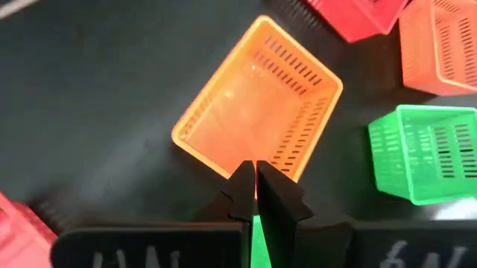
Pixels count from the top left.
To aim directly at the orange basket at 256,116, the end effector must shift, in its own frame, down.
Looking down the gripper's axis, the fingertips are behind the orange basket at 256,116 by 16.4 cm.
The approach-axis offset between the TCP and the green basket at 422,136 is 23.4 cm.
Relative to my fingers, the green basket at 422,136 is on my right.
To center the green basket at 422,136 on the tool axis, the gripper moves 25.8 cm right and 7.4 cm down.
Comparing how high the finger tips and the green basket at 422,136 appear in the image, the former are lower.
